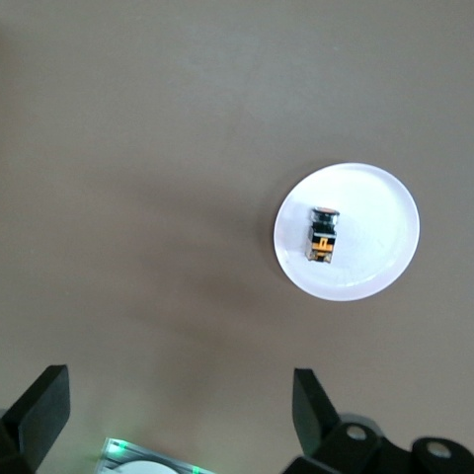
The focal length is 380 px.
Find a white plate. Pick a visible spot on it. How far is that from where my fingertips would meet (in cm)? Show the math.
Where the fingertips would meet: pixel (184, 377), depth: about 16.4 cm
White plate: pixel (377, 229), depth: about 50.2 cm
Ahead = object depth - fingertip depth = 50.2 - 16.4 = 33.8 cm
Right of the fingertips: about 23.2 cm
Down from the fingertips: about -7.2 cm
Total distance = sqrt(ahead^2 + right^2 + down^2) = sqrt(33.8^2 + 23.2^2 + (-7.2)^2) = 41.6 cm
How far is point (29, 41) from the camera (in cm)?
48.2
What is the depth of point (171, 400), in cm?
61.1
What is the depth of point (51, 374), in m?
0.136
